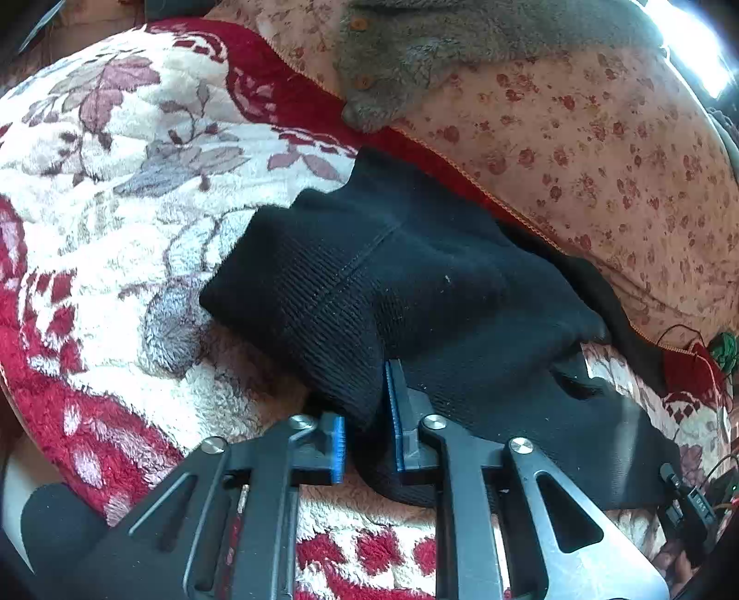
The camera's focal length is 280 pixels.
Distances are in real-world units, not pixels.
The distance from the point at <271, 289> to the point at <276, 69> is 42 cm.
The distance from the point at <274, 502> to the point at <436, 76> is 44 cm.
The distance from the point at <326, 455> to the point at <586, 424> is 20 cm.
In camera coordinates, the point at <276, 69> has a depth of 31 cm.
